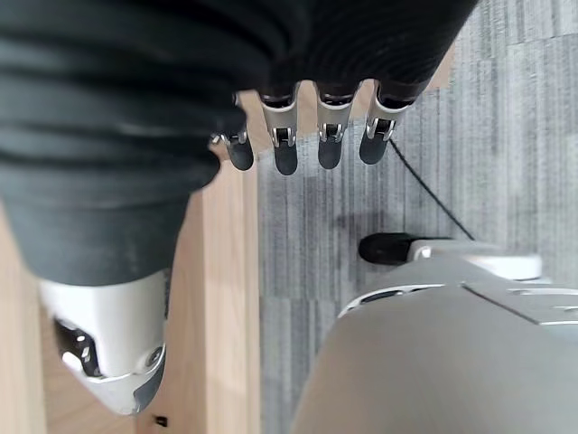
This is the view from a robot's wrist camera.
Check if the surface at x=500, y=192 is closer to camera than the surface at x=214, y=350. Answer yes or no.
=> Yes.
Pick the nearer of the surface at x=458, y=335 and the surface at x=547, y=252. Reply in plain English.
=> The surface at x=458, y=335, by the look of it.
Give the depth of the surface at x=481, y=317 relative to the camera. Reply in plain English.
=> Approximately 104 mm.
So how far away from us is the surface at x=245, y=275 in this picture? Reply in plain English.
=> I'd estimate 650 mm.
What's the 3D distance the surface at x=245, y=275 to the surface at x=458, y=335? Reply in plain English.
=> It comes to 575 mm.
